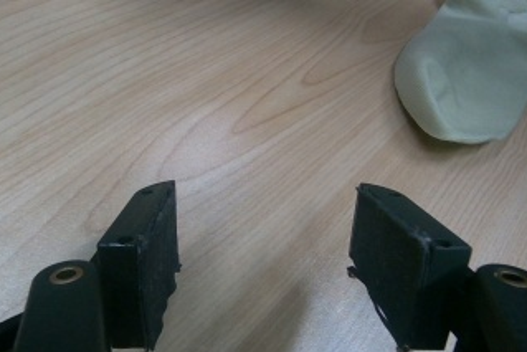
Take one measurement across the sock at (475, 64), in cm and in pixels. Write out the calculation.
True size ~ 7.6 cm
Edges: (430, 22), (523, 109)
Apparent size = sqrt((523 - 430)**2 + (109 - 22)**2) = 127 px
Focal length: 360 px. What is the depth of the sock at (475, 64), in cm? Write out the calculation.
Distance from the camera = focal length * true size / apparent size = 360 * 7.6 / 127 = 21.5 cm
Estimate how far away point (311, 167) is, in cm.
14.5
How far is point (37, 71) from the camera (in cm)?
14.2
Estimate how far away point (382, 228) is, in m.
0.083
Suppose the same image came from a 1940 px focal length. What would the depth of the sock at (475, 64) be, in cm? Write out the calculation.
Distance from the camera = focal length * true size / apparent size = 1940 * 7.6 / 127 = 116.1 cm
